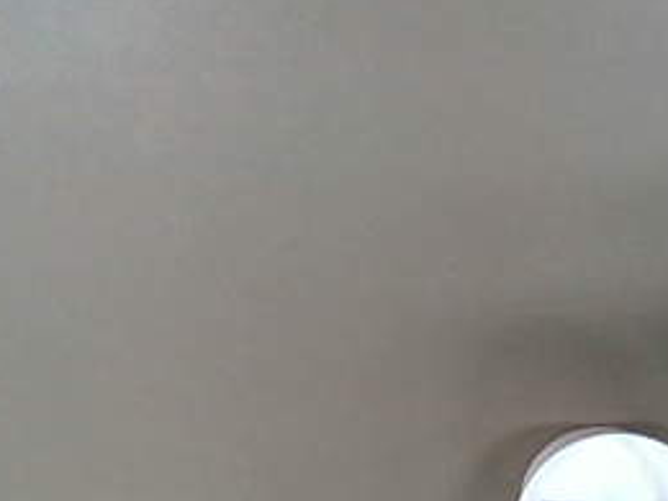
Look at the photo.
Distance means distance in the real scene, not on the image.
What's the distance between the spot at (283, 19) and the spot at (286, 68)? 2.9 cm
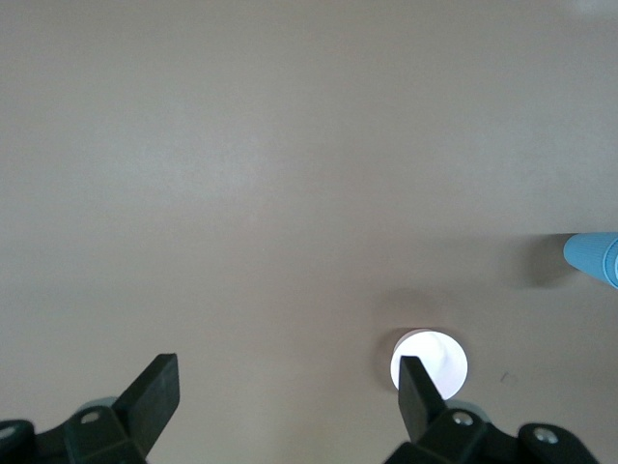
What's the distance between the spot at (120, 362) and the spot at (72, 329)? 9.9 cm
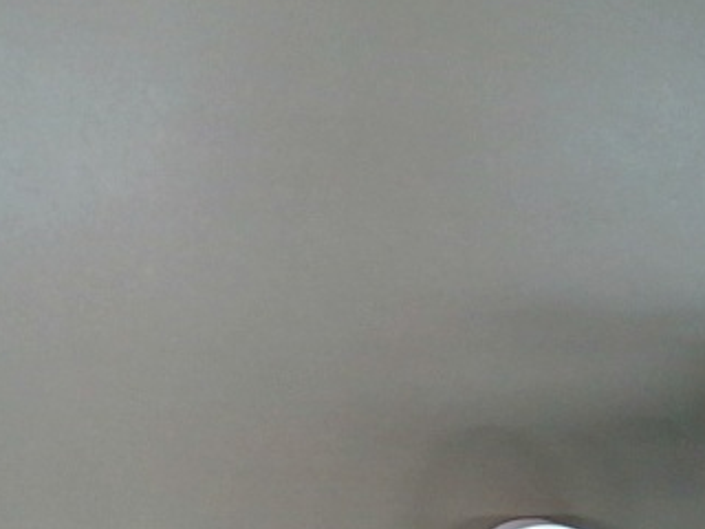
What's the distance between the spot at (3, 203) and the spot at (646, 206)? 46.0 cm
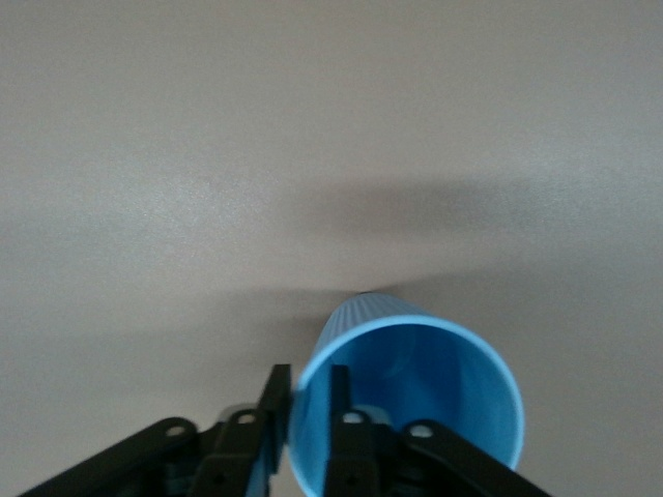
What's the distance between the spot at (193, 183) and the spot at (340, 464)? 17.6 cm
